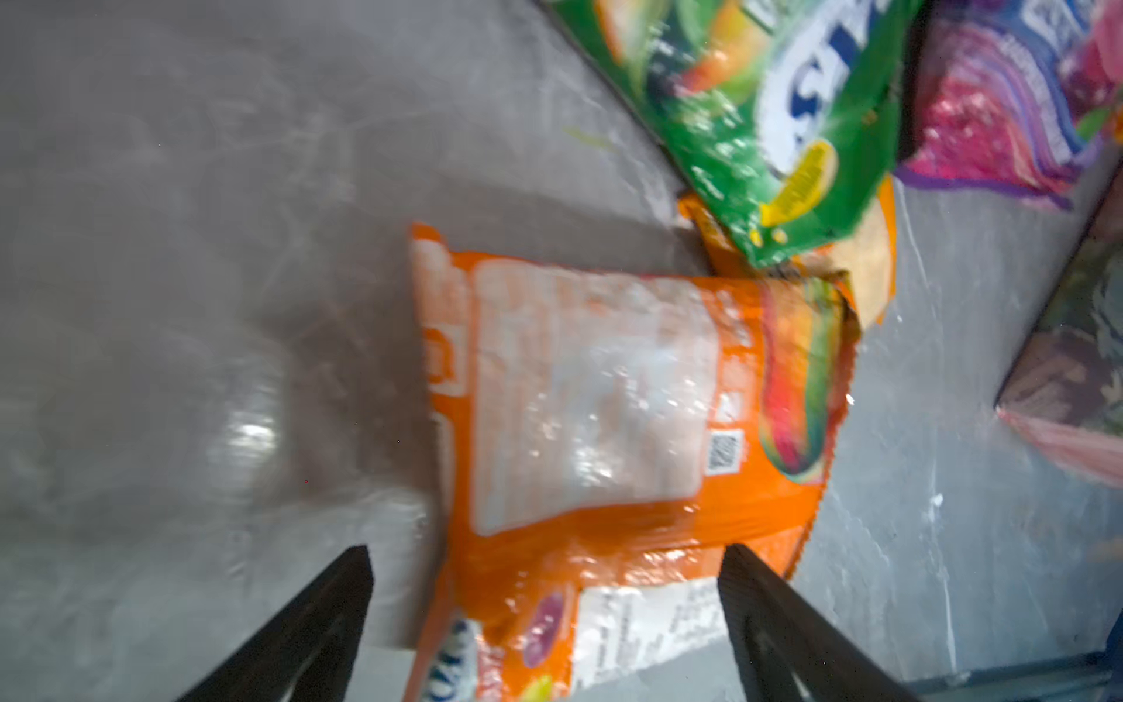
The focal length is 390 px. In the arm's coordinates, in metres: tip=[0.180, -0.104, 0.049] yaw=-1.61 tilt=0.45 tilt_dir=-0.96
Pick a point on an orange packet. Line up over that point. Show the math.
Orange packet: pixel (641, 405)
Going straight down, the gripper lands at: (544, 572)
Offset right in the image: about 0.026 m
Offset up in the image: about 0.036 m
Image right, in the arm's axes = (cos(yaw), sin(yaw)) = (cos(-1.61), sin(-1.61)) = (-0.039, -0.999)
Image up, in the arm's axes = (-sin(yaw), cos(yaw)) = (0.999, -0.039)
Move = offset right * image right + offset up * image up = 0.026 * (-0.039, -0.999) + 0.036 * (0.999, -0.039) = (0.035, -0.027) m
New position = tip + move = (0.180, -0.104) + (0.035, -0.027) = (0.215, -0.131) m
Length of the move = sqrt(0.035^2 + (-0.027)^2) = 0.044 m
Lined up before the move (within 0.02 m)? 0.044 >= 0.02, so no
